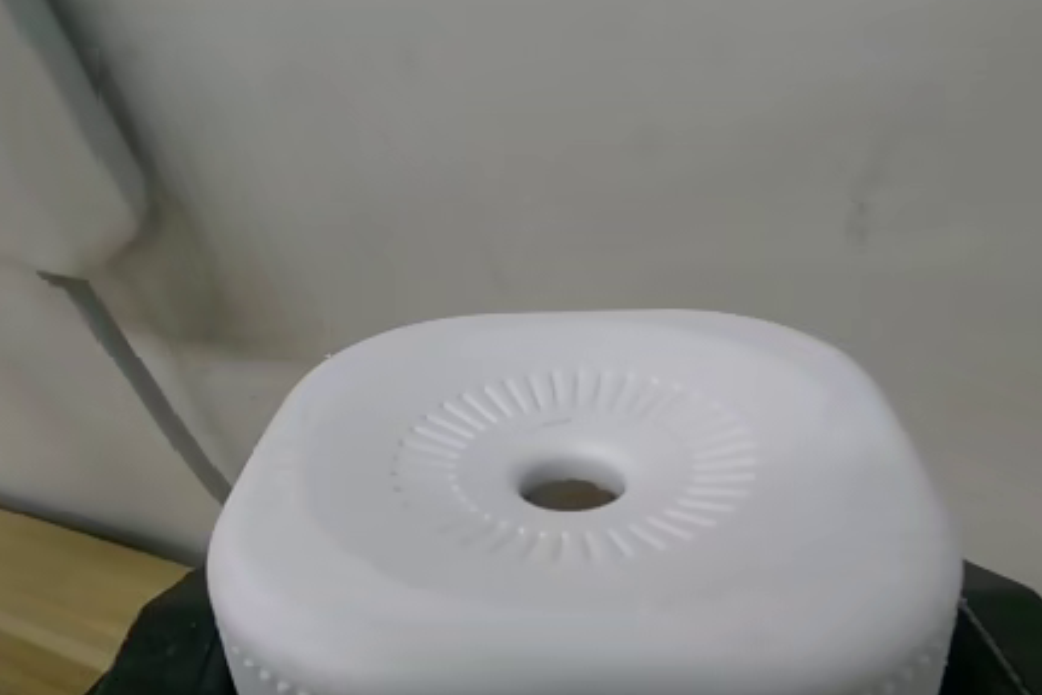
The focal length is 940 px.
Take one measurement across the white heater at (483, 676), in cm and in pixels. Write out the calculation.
Physical size: about 4.9 cm
Edges: (232, 676), (941, 676)
Apparent size = 941 - 232 = 709 px
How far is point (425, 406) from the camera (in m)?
0.086
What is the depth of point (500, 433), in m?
0.083
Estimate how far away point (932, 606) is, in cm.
6.1
